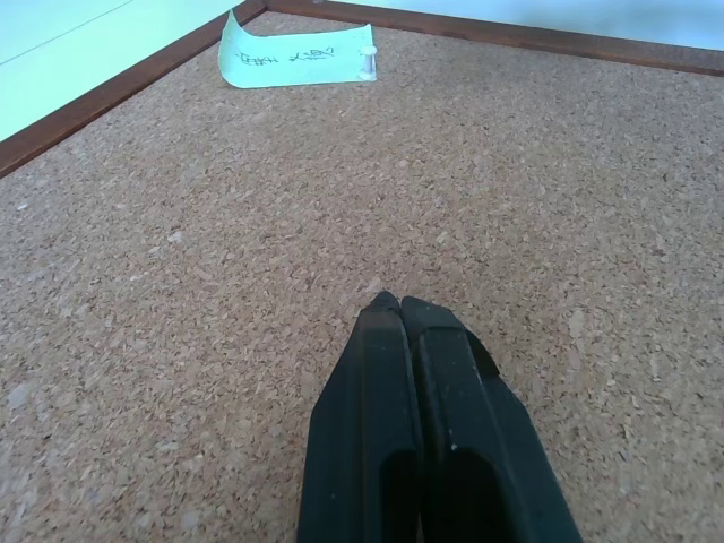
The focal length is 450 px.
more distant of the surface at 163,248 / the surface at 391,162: The surface at 391,162
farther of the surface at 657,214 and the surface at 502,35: The surface at 502,35
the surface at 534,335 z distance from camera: 107 millimeters
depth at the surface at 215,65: 206 millimeters
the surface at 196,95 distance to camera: 188 millimeters
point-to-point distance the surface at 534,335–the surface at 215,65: 186 millimeters
